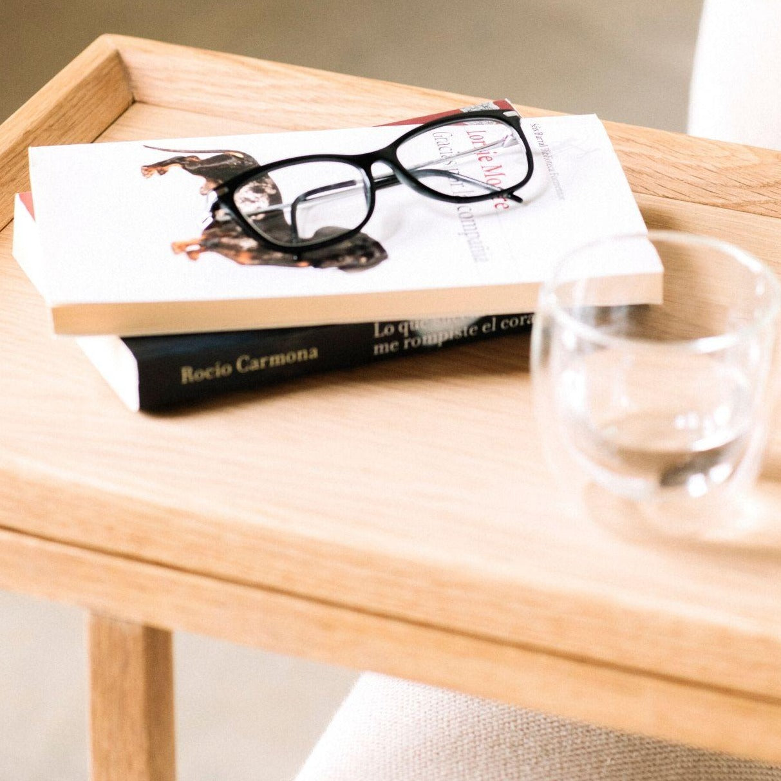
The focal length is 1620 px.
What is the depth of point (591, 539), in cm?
53.2
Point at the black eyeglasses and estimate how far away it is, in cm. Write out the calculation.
Location: (352, 184)
Edges: (233, 215), (528, 145)
Span in pixels = √((528 - 233)² + (215 - 145)²) = 303 px
True span ≈ 12.1 cm
Depth = focal length × true span / span in pixels = 1620 × 12.1 / 303 = 64.7 cm
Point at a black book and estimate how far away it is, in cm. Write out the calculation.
Location: (252, 350)
Edges: (80, 338), (525, 330)
Span in pixels = √((525 - 80)² + (338 - 330)²) = 445 px
True span ≈ 16.0 cm
Depth = focal length × true span / span in pixels = 1620 × 16.0 / 445 = 58.2 cm
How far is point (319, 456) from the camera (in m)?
0.567
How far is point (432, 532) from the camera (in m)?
0.536
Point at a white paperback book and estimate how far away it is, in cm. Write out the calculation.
Location: (418, 237)
Edges: (44, 246), (644, 227)
Span in pixels = √((644 - 44)² + (246 - 227)²) = 600 px
True span ≈ 22.3 cm
Depth = focal length × true span / span in pixels = 1620 × 22.3 / 600 = 60.2 cm
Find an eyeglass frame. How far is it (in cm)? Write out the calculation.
Location: (373, 181)
Edges: (230, 212), (527, 141)
Span in pixels = √((527 - 230)² + (212 - 141)²) = 305 px
True span ≈ 12.1 cm
Depth = focal length × true span / span in pixels = 1620 × 12.1 / 305 = 64.3 cm
